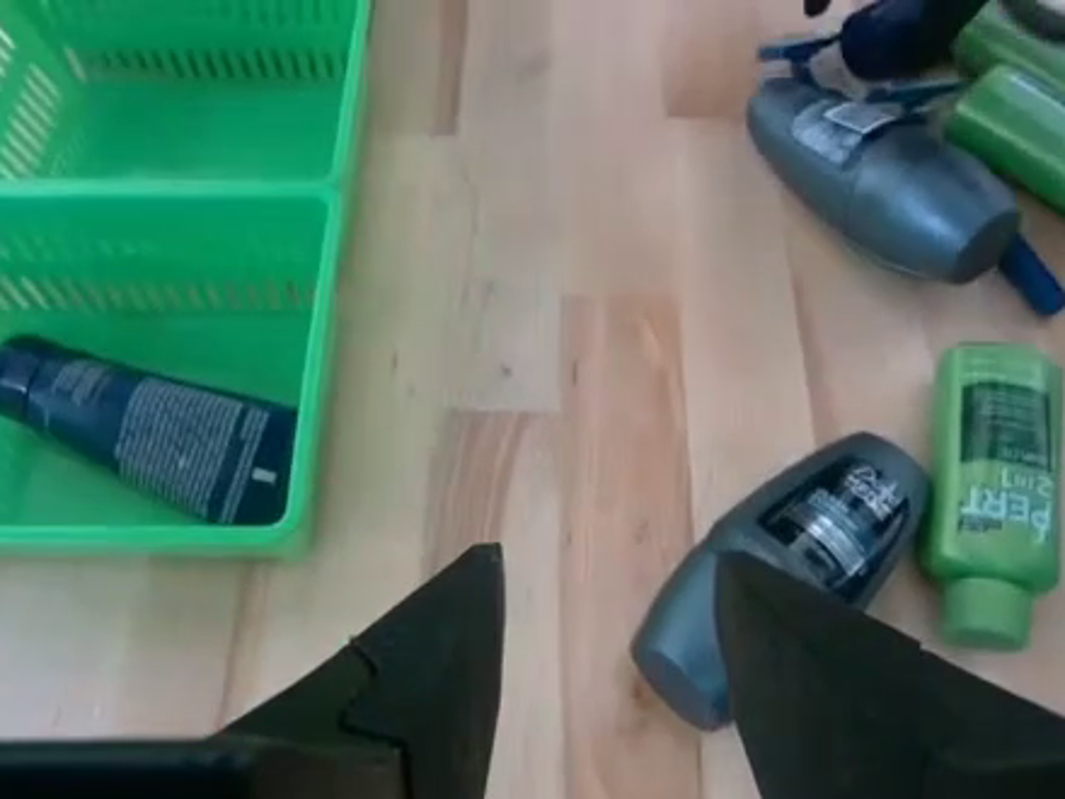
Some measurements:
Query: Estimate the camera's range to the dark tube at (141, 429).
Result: 23.4 centimeters
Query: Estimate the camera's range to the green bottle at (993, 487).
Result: 23.5 centimeters
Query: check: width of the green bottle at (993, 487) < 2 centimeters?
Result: no
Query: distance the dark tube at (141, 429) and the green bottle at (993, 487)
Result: 25.6 centimeters
